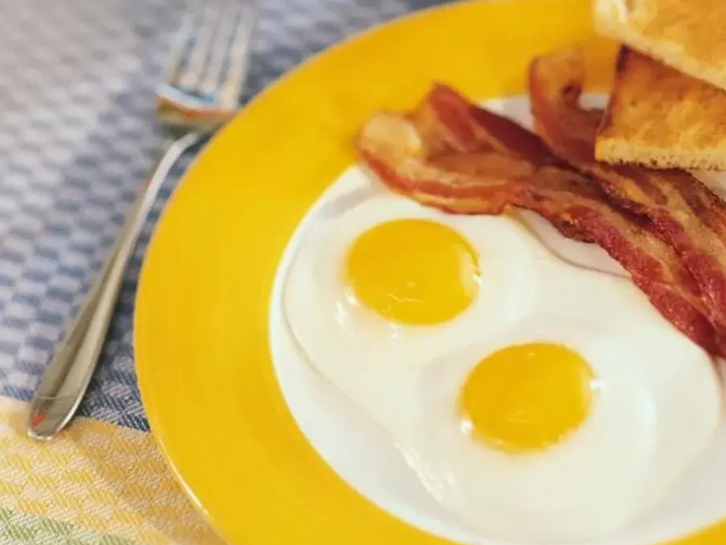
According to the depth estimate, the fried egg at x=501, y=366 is sixty-nine centimetres from the camera.
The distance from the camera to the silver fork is seventy-eight centimetres.
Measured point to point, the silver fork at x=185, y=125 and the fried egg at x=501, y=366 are seventeen centimetres apart.
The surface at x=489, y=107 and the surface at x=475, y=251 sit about seven centimetres from each other.
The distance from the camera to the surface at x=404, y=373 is seventy centimetres.
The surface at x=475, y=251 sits seventy-two centimetres from the camera.
